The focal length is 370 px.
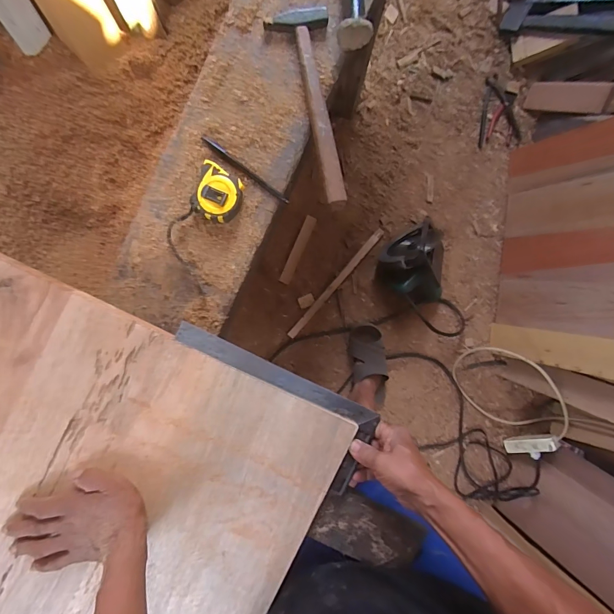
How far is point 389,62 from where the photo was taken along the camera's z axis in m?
1.094

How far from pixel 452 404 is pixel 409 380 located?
165mm

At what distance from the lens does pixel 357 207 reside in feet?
3.792

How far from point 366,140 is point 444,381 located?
790 mm

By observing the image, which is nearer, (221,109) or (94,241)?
(221,109)

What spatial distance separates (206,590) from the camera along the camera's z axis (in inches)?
19.91

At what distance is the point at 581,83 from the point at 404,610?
1.285 meters

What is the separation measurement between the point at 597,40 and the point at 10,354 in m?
1.462

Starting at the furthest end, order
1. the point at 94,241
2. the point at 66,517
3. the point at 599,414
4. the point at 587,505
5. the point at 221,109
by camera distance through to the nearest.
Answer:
the point at 587,505, the point at 599,414, the point at 94,241, the point at 221,109, the point at 66,517

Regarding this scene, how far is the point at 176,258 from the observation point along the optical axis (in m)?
0.537

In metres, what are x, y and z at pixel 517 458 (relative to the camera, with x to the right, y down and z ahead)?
(0.696, 0.500, 1.236)

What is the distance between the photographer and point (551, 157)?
103.8cm

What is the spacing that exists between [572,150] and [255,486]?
1.116m

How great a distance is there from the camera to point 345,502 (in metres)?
0.546

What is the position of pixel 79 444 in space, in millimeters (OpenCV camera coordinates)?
(-295, 179, 486)

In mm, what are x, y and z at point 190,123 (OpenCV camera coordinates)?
(-168, -263, 538)

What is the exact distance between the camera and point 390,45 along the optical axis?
1.091m

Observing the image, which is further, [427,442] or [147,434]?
[427,442]

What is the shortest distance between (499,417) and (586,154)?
824 millimetres

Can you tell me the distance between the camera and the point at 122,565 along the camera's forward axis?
41.5 cm

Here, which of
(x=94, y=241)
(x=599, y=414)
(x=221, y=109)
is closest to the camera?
(x=221, y=109)

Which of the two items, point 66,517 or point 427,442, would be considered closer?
point 66,517

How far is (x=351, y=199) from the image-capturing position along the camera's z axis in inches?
45.11
